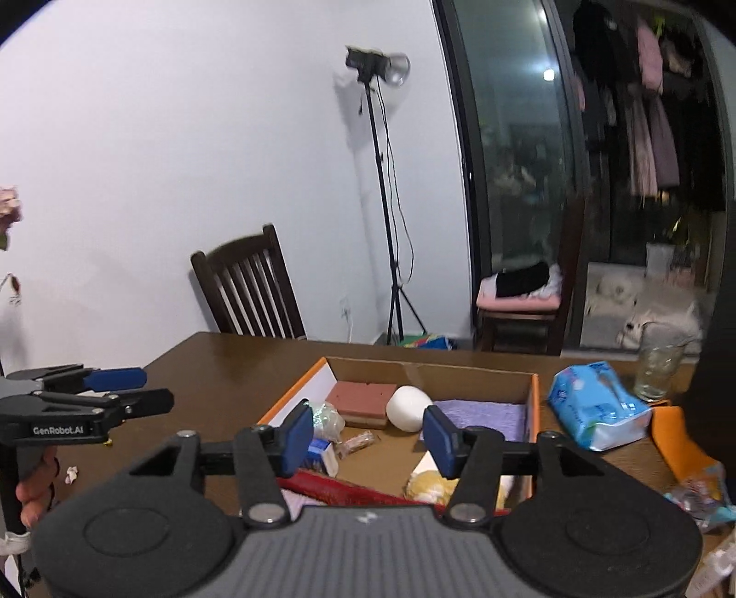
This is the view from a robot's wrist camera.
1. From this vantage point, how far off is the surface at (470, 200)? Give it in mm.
Maybe 1690 millimeters.
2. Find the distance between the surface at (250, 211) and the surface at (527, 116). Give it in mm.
Approximately 1453 millimeters.
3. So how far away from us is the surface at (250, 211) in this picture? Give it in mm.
The surface at (250, 211) sits about 1120 millimeters away.
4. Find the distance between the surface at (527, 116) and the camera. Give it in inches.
54.7 inches or so.
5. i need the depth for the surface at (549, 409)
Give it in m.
It's roughly 0.442 meters from the lens.
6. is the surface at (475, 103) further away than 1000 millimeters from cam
Yep.
